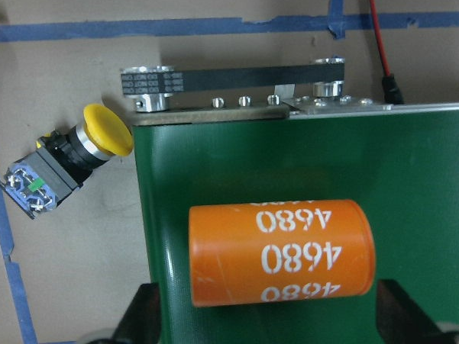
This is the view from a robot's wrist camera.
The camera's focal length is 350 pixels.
You point straight at the plain orange cylinder at x=275, y=252 after moving 0.4 cm to the right and 2.0 cm up.
The picture puts the plain orange cylinder at x=275, y=252 at a depth of 15.1 cm.
